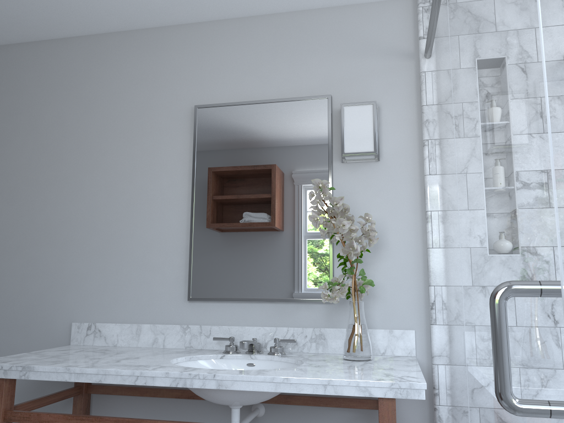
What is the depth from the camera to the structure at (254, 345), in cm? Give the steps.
Opposite edges: (214, 340), (296, 342)
True size across the line of sight ≈ 36.2 cm
Apparent size = √((296 - 214)² + (342 - 340)²) = 82 px
Focal length ≈ 490 px
Depth = focal length × true size / apparent size = 490 × 36.2 / 82 = 216.3 cm
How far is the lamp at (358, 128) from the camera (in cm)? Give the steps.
Opposite edges: (359, 102), (361, 161)
True size across the line of sight ≈ 27.5 cm
Apparent size = √((361 - 359)² + (161 - 102)²) = 59 px
Depth = focal length × true size / apparent size = 490 × 27.5 / 59 = 228.4 cm
